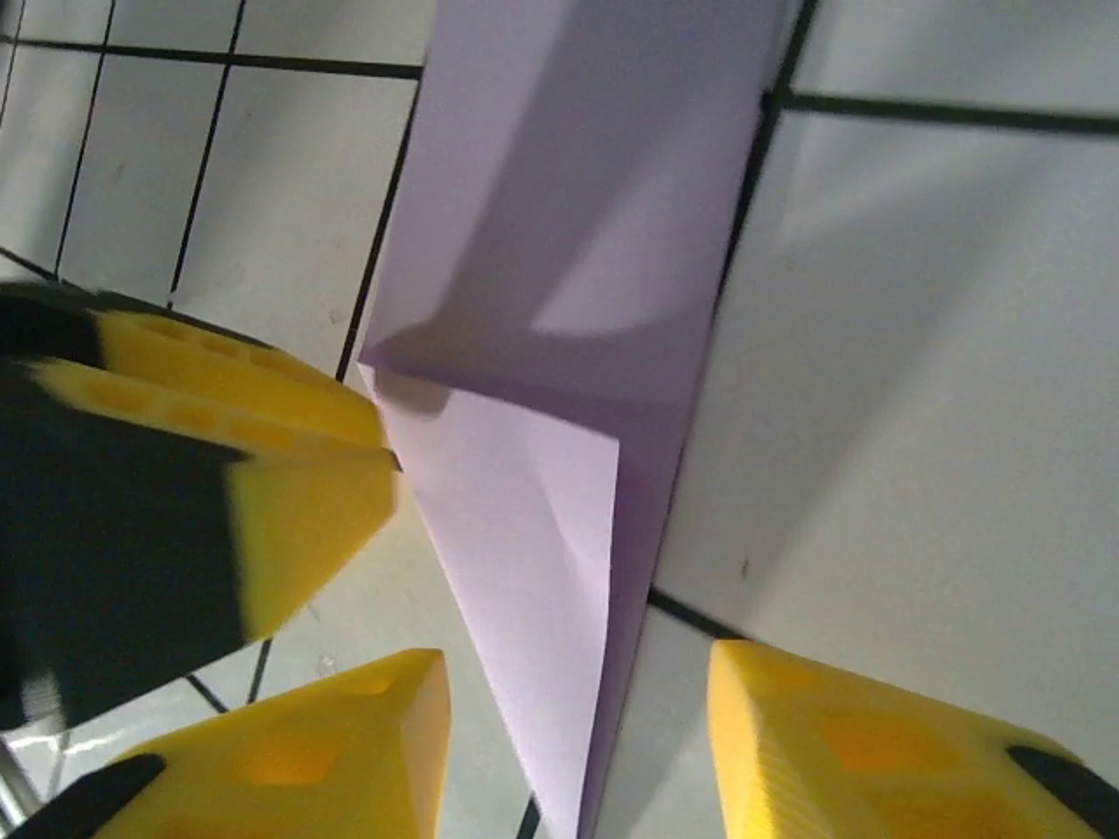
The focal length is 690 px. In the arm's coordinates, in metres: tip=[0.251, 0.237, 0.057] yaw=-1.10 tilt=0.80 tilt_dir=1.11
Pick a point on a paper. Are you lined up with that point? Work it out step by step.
Paper: at (584, 126)
Going straight down, the gripper lands at: (707, 633)
Gap right in the image ≈ -0.021 m
Gap up in the image ≈ 0.111 m
Image right, in the arm's axes = (cos(yaw), sin(yaw)) = (cos(-1.10), sin(-1.10)) = (0.454, -0.891)
Image up, in the arm's axes = (-sin(yaw), cos(yaw)) = (0.891, 0.454)
Move = gap right × image right + gap up × image up = -0.021 × (0.454, -0.891) + 0.111 × (0.891, 0.454) = (0.089, 0.069) m
New position = tip + move = (0.251, 0.237) + (0.089, 0.069) = (0.340, 0.306) m
Length of the move = √(0.089² + 0.069²) = 0.113 m
Lined up (within 0.02 m)? 0.113 ≥ 0.02, so no
